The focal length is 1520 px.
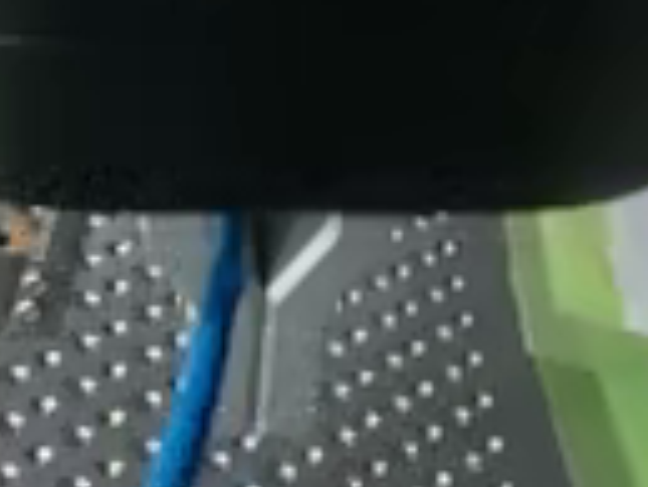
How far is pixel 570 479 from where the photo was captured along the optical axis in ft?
1.565

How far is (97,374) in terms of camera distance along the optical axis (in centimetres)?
44.2

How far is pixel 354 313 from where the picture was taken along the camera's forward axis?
1.668 ft

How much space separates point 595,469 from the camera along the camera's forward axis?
0.484 m

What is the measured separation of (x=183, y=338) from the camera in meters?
0.469

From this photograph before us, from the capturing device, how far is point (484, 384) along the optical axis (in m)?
0.500

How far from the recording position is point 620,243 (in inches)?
23.64

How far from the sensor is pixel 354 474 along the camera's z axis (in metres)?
0.445

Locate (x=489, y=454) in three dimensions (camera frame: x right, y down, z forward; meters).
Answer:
(0.050, 0.065, 0.473)

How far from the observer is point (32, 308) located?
0.980 feet
